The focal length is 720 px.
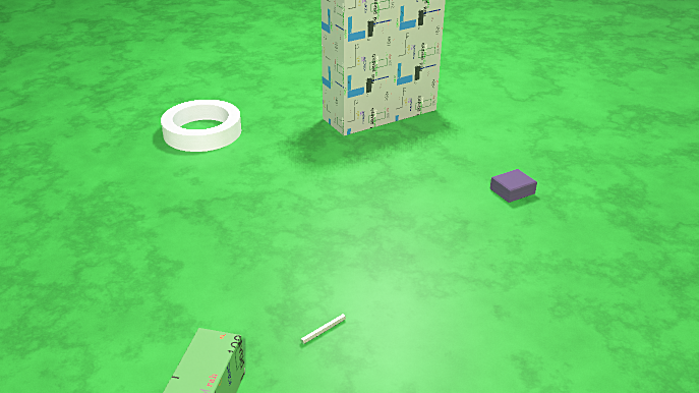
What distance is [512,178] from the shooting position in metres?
0.847

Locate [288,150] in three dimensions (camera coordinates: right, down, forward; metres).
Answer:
(-0.080, -0.061, 0.937)

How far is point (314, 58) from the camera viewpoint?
47.04 inches

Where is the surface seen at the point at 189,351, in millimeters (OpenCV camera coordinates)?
(-129, 125, 572)

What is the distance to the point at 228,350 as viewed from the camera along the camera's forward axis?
0.573m

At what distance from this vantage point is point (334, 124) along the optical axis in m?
0.985

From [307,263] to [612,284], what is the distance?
0.994ft

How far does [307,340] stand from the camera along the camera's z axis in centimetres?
64.3

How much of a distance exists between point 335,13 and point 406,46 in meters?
0.112

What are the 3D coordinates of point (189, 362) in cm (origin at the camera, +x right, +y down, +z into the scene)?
(-12.6, 13.2, 56.1)

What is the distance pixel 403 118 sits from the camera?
1.010 metres

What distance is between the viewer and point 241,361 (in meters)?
0.599

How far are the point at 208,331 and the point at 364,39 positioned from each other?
0.466 meters

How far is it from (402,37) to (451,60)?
26.7 cm

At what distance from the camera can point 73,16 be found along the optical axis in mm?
1367

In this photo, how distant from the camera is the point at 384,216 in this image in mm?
813
